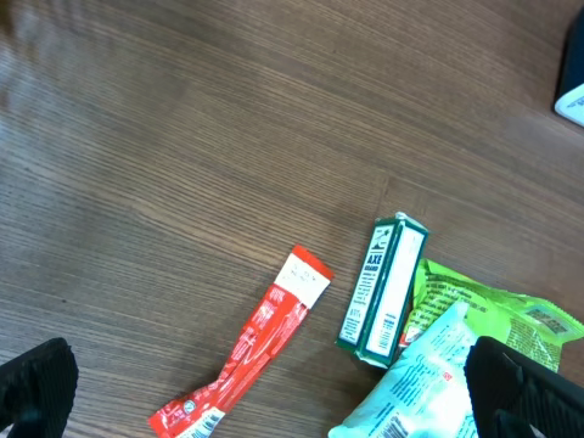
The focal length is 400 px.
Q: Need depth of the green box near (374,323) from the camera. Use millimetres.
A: 249 millimetres or so.
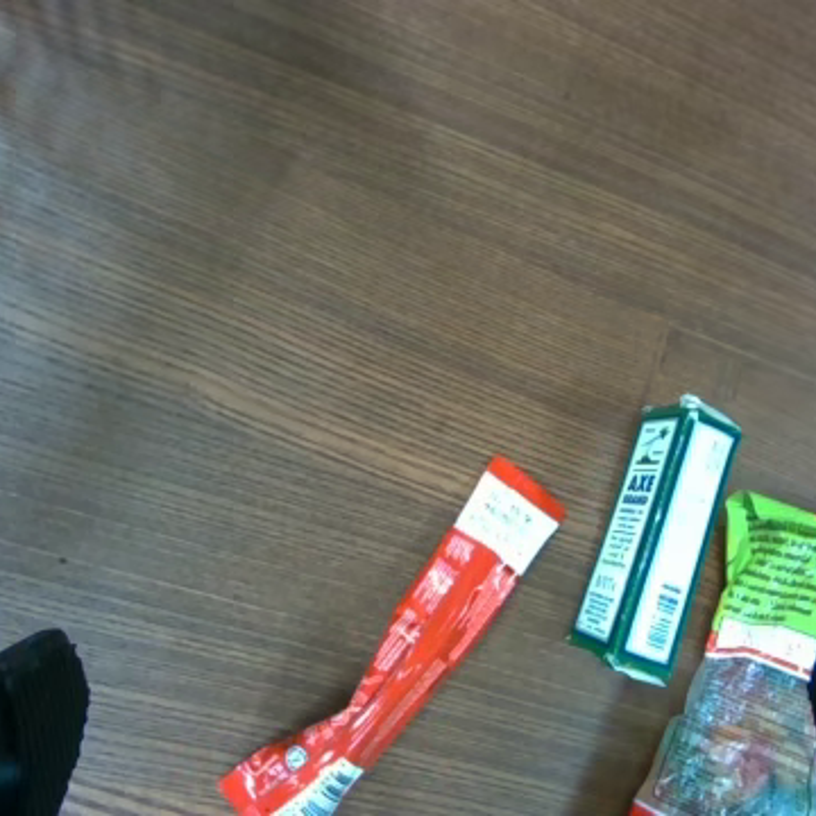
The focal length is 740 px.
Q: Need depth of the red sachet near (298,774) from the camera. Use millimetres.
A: 238 millimetres or so.
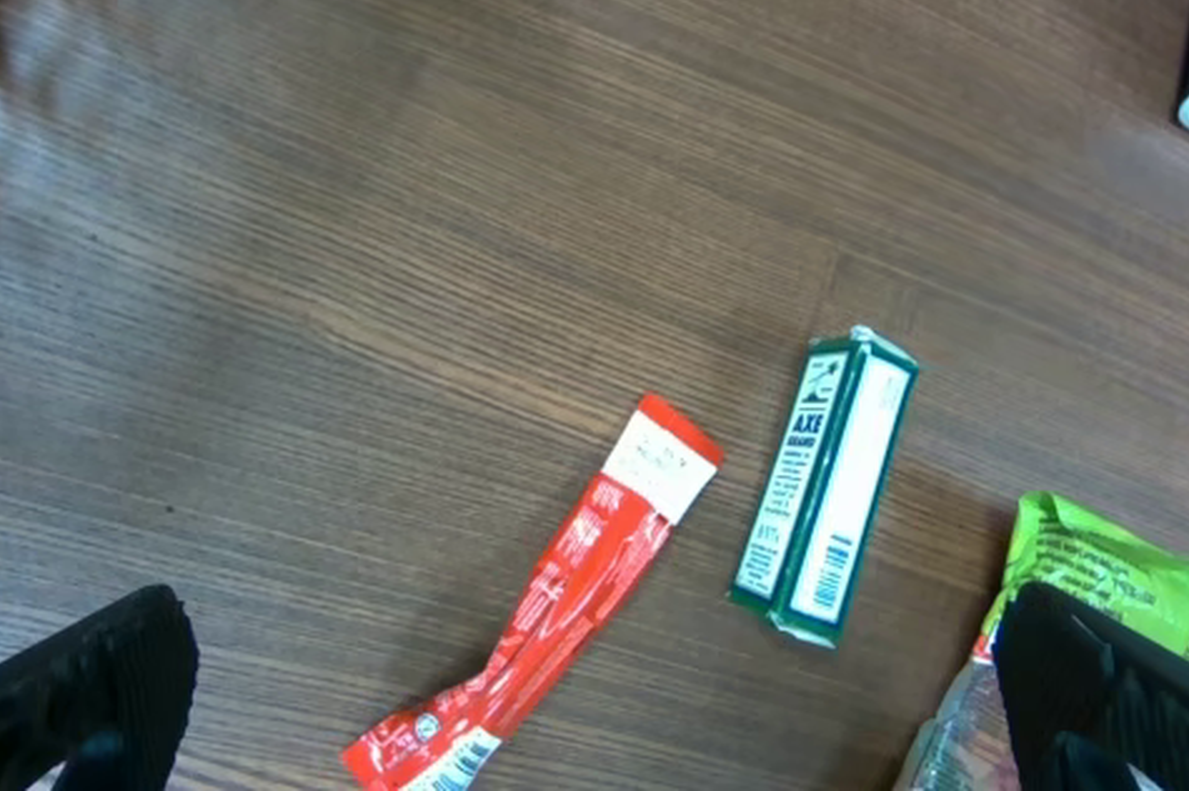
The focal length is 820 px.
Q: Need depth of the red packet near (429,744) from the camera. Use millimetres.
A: 238 millimetres or so.
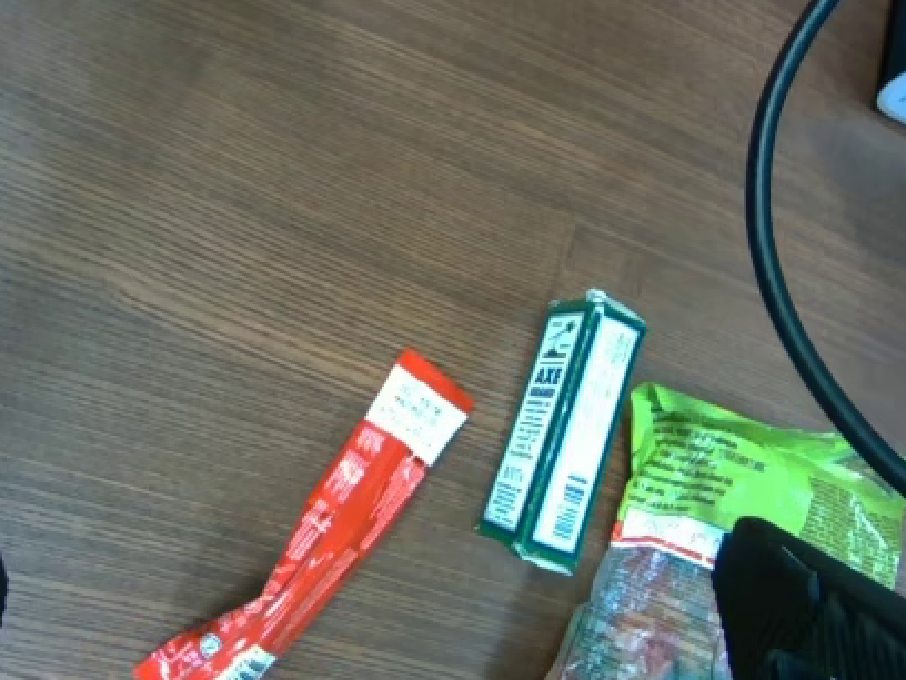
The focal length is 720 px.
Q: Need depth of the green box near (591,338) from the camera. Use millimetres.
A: 260 millimetres or so.
